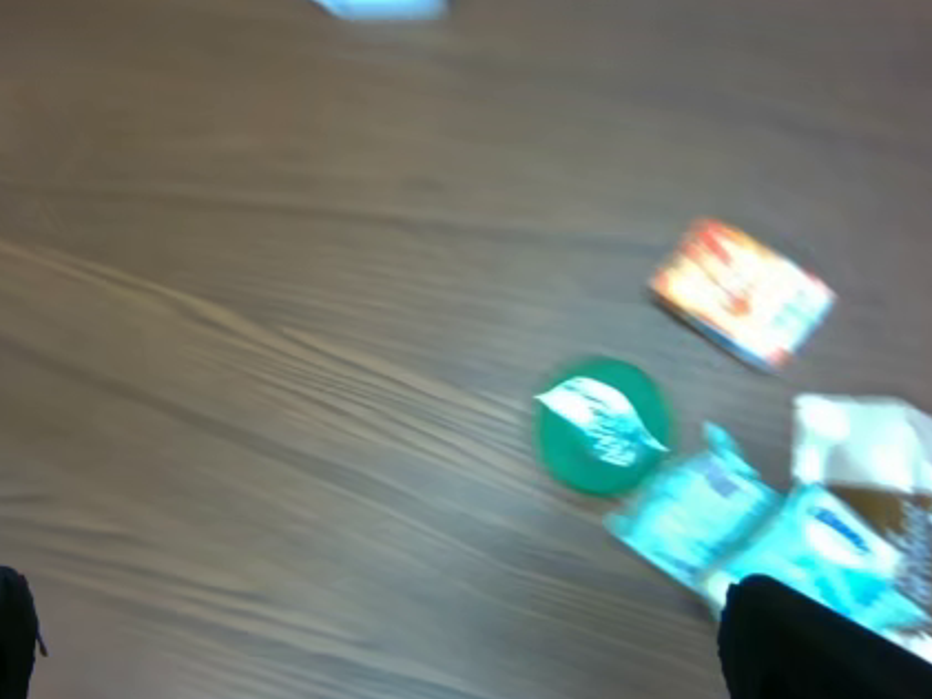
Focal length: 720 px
Q: If you want to line up with the green-lidded jar near (x=603, y=425), is it a left or a right move?
A. right
B. left
A: A
